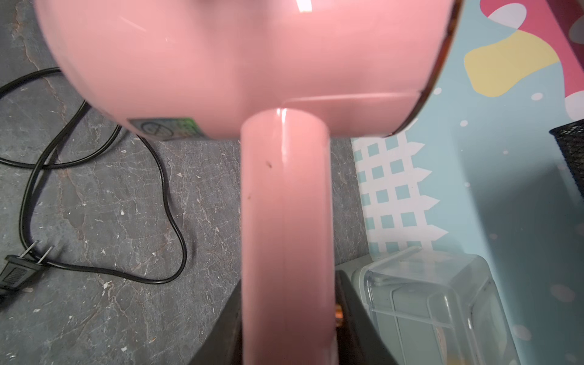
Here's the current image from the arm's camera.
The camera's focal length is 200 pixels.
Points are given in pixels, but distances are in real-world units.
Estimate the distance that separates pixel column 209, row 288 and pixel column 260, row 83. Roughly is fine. Approximately 11 inches.
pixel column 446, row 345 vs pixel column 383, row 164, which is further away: Pixel column 383, row 164.
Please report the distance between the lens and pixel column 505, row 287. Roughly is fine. Approximately 14 inches.
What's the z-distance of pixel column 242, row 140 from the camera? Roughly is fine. Approximately 3 inches.
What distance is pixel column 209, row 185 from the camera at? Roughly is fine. Approximately 12 inches.
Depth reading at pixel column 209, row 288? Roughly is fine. Approximately 11 inches.
